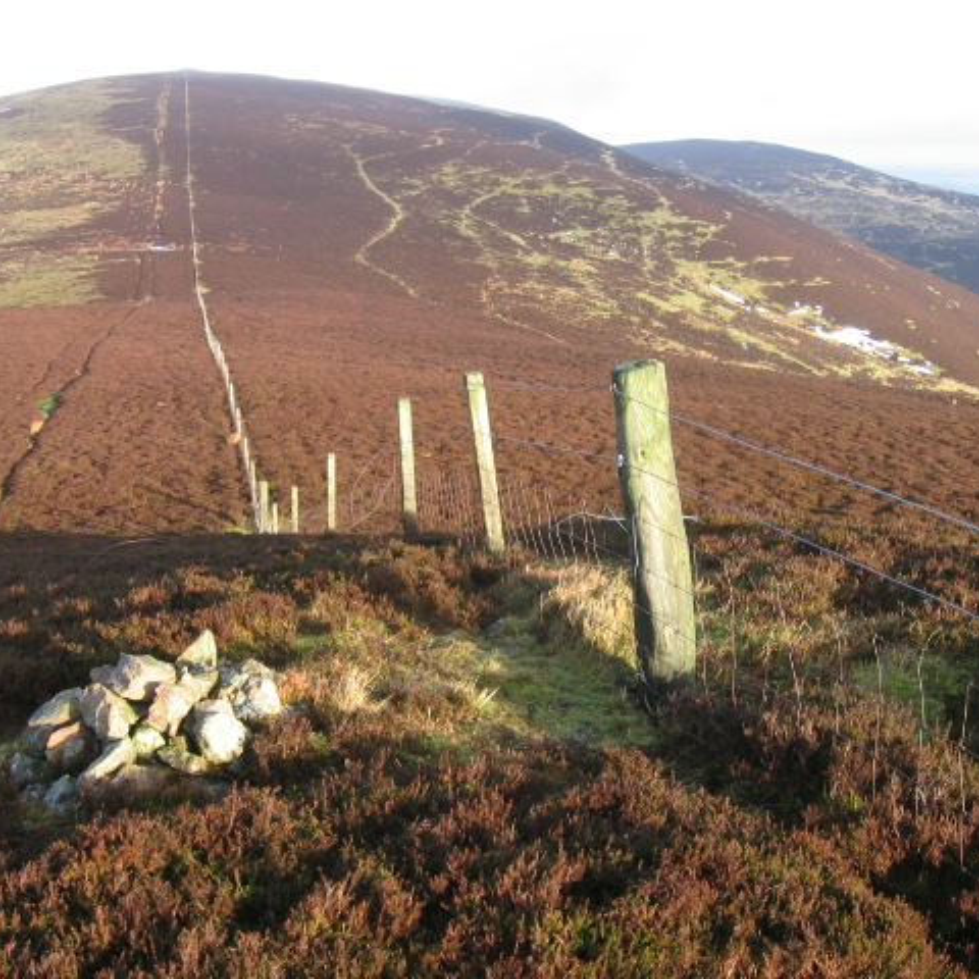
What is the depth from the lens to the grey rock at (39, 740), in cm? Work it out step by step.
Opposite edges: (25, 728), (59, 728)
Real size parallel to the image plane ≈ 21.0 cm
Apparent size = 59 - 25 = 34 px
Focal length ≈ 730 px
Distance from the camera = focal length * real size / apparent size = 730 * 21.0 / 34 = 450.9 cm
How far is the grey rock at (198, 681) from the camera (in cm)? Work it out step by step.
Opposite edges: (177, 681), (218, 681)
Real size parallel to the image plane ≈ 26.8 cm
Apparent size = 218 - 177 = 41 px
Distance from the camera = focal length * real size / apparent size = 730 * 26.8 / 41 = 477.2 cm
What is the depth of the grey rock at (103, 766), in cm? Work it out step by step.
Opposite edges: (76, 784), (134, 745)
Real size parallel to the image plane ≈ 38.7 cm
Apparent size = sqrt((134 - 76)^2 + (784 - 745)^2) = 70 px
Distance from the camera = focal length * real size / apparent size = 730 * 38.7 / 70 = 403.6 cm
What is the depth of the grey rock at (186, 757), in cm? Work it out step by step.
Opposite edges: (169, 739), (203, 775)
Real size parallel to the image plane ≈ 28.2 cm
Apparent size = sqrt((203 - 169)^2 + (775 - 739)^2) = 50 px
Distance from the camera = focal length * real size / apparent size = 730 * 28.2 / 50 = 411.7 cm
